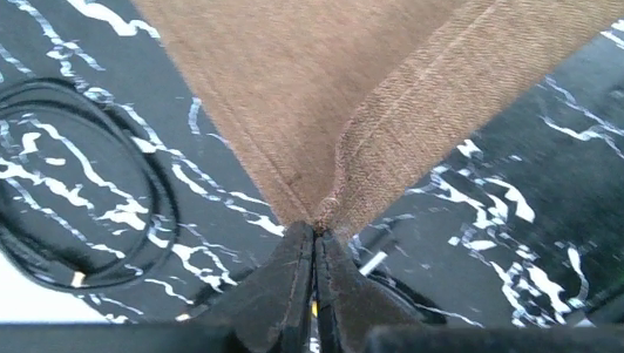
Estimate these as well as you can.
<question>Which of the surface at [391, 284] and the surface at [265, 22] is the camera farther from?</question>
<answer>The surface at [391, 284] lies farther out.</answer>
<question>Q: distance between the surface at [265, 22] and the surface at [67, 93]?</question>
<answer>My estimate is 13.4 centimeters.</answer>
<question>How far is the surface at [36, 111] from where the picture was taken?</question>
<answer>Estimated at 32.7 centimeters.</answer>
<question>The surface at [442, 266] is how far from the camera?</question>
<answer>32.0 centimeters or so.</answer>
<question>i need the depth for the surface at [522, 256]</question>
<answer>Approximately 30.6 centimeters.</answer>
